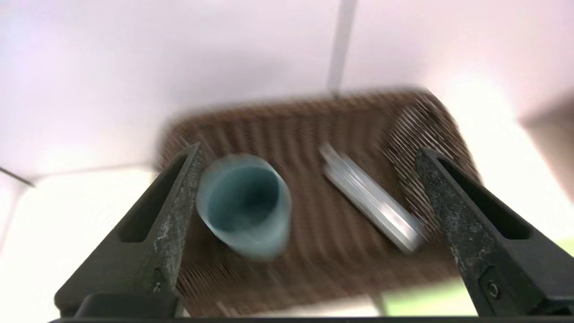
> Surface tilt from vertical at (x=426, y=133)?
19 degrees
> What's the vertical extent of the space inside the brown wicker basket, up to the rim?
9.0 cm
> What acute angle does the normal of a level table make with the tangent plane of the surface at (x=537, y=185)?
90 degrees
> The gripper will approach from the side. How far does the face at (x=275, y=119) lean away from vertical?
6 degrees
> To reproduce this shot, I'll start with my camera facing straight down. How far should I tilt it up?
28 degrees
